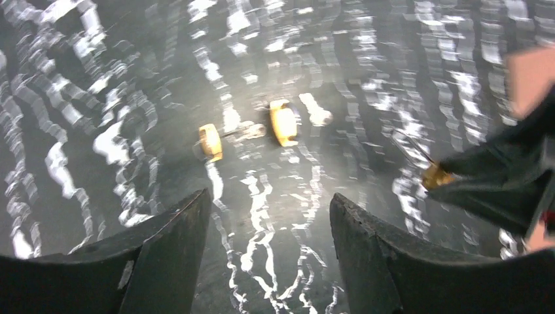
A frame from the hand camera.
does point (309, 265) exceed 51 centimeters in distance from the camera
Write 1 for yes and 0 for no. 0
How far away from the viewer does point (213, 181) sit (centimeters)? Estimated at 31.2 centimeters.
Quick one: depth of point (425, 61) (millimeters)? 358 millimeters or so.
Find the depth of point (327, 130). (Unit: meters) Somewhere near 0.336 meters.
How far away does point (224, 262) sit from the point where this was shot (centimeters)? It's 32.2 centimeters away.
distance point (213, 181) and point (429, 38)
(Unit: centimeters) About 32.2 centimeters, straight-line.
